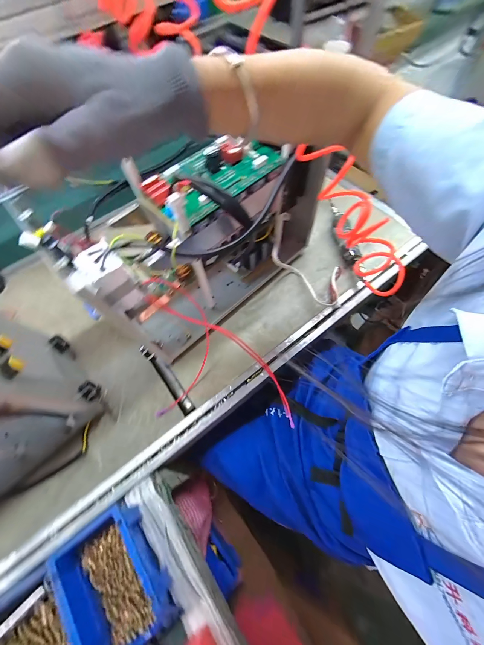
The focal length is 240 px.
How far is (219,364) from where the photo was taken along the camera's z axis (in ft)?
1.738

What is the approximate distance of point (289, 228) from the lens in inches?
22.66

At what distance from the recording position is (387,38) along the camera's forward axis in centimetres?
94.6

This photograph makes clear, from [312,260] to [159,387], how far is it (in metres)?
0.475

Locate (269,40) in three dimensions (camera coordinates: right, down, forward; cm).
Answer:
(13.4, -138.9, 119.6)

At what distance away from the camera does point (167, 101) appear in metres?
0.166

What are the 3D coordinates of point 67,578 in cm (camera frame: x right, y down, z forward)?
(-23.7, 34.7, 32.7)

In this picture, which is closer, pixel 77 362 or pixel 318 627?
pixel 77 362

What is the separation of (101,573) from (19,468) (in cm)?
24.9

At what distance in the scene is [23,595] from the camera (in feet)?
1.087

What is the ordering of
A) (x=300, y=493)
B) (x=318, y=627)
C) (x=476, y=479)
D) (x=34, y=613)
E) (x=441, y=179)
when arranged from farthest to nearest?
1. (x=318, y=627)
2. (x=300, y=493)
3. (x=34, y=613)
4. (x=441, y=179)
5. (x=476, y=479)

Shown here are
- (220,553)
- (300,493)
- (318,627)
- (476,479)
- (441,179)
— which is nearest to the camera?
(476,479)

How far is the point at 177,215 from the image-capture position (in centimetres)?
33.1

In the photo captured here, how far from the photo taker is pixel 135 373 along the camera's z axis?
534 mm

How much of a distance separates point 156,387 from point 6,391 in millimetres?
245

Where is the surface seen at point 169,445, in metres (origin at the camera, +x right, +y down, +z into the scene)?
(-0.141, 0.238, 0.468)

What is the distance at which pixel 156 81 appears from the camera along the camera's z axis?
16.3cm

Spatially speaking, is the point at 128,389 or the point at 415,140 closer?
the point at 415,140

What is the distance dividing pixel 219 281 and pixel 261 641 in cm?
77.8

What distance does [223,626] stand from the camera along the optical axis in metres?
0.338

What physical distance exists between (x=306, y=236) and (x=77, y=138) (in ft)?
1.787

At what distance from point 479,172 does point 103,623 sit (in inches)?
25.39

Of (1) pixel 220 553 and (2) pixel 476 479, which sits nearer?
(2) pixel 476 479
